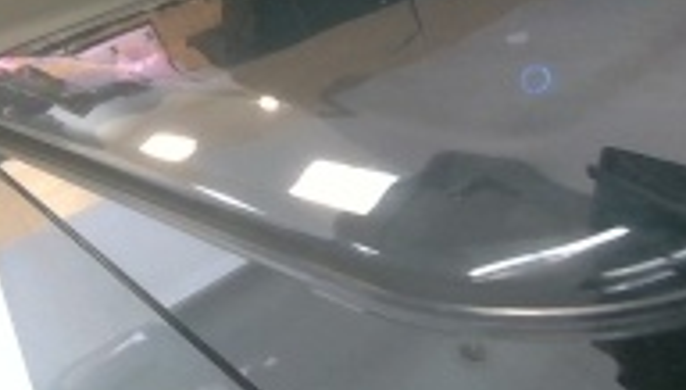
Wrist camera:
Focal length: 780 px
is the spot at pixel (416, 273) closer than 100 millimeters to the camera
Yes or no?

Yes

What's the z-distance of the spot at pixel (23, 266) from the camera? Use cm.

Approx. 17.4 centimeters

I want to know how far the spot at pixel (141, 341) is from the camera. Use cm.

Approx. 14.2 centimeters

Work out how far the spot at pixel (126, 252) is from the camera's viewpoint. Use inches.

Approx. 4.9 inches

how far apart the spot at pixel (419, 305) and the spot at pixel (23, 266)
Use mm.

Approx. 129 millimeters

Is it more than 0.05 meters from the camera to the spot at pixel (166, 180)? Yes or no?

Yes

